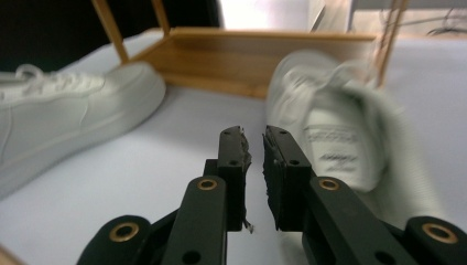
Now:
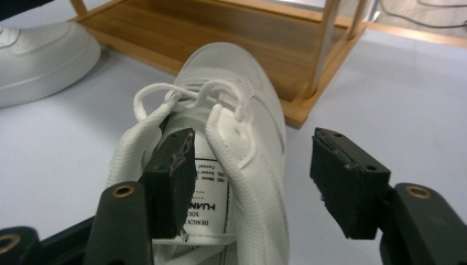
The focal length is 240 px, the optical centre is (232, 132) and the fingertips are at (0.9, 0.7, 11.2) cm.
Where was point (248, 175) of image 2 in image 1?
[460, 105]
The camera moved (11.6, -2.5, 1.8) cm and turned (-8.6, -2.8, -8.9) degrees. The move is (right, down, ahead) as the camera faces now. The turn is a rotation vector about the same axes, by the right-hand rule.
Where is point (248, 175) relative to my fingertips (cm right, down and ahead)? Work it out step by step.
Match in image 1: (460, 105)
Lens distortion: small
Without the rotation = (460, 105) rotated by (8.6, 2.8, 8.9) degrees = (492, 105)
Parallax in x = 492 - 248 = 244 px
Pixels from centre = 492 - 232 = 260 px
Depth = (focal length · move right - pixels from centre · move ahead) / parallax = (240 · 11.6 - 260 · 1.8) / 244 = (2784 - 468) / 244 = 2316 / 244 = 9.5 cm
Right of the camera = (x - centre x) · depth / focal length = (248 - 232) · 9.5 / 240 = 0.6 cm
Down from the camera = (y - centre y) · depth / focal length = (175 - 132) · 9.5 / 240 = 1.7 cm
From the fingertips = (right, down, depth) - fingertips = (0.6, 1.7, 9.5) - (0.9, 0.7, 11.2) = (-0.3, 1.0, -1.7) cm
Would closing now pinch that exact spot? yes
